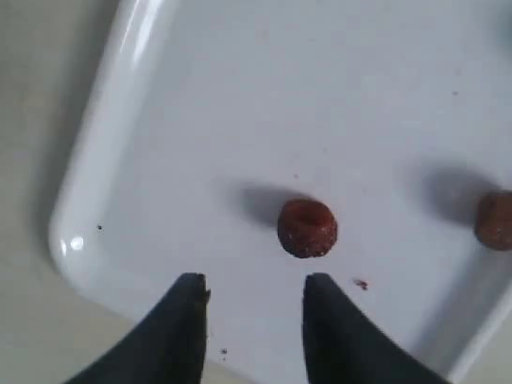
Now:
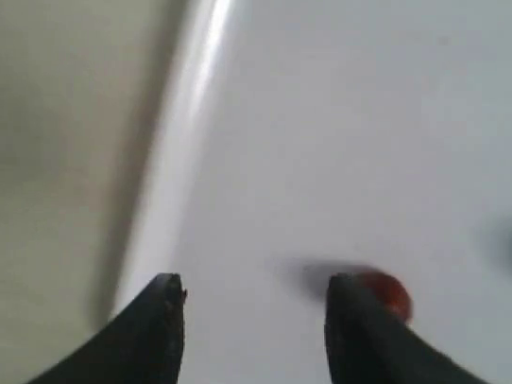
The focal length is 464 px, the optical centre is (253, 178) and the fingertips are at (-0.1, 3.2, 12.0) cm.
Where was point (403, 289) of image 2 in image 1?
[331, 215]
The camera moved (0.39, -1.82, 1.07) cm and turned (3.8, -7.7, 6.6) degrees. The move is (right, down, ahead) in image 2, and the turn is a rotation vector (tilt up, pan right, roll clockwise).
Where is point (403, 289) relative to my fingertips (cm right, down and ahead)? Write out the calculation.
Same point in image 1: (331, 215)
Lens distortion: small
Corrected for the turn = (331, 215) rotated by (-3.8, 7.7, -6.6) degrees = (403, 235)
Shift in y = 235 − 289 = -54 px
Pixels from centre = 235 − 178 = 57 px
Depth = (focal length × move down − pixels from centre × move ahead) / shift = (464 × (-1.82) − 57 × 1.07) / (-54) = (-844.48 − 60.99) / (-54) = -905.47 / (-54) = 16.8 cm
Right of the camera = (x − centre x) × depth / focal length = (403 − 253) × 16.8 / 464 = 5.4 cm
Down from the camera = (y − centre y) × depth / focal length = (289 − 178) × 16.8 / 464 = 4.0 cm
Offset = (right, down, depth) − fingertips = (5.4, 4.0, 16.8) − (-0.1, 3.2, 12.0) = (5.5, 0.8, 4.8) cm
Between the fingers? no
